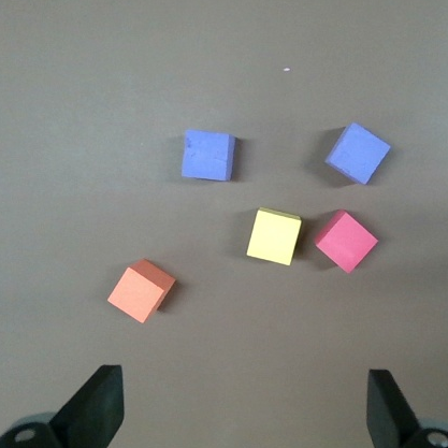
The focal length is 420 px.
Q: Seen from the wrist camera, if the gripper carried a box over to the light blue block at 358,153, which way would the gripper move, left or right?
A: Right.
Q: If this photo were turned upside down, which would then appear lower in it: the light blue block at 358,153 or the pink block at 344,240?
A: The light blue block.
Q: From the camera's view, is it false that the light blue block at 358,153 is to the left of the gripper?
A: Yes.
